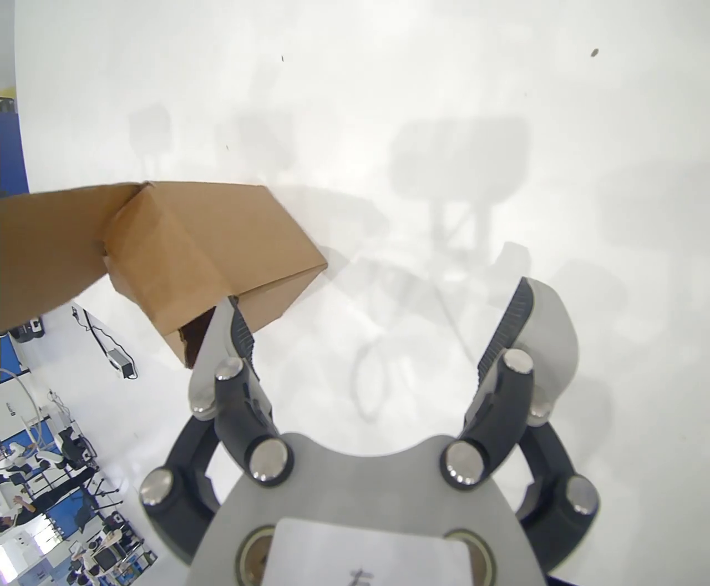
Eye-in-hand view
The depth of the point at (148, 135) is 23cm.
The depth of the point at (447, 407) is 18cm.
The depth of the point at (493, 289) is 15cm.
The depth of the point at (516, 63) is 12cm.
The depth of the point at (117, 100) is 24cm.
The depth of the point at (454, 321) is 17cm.
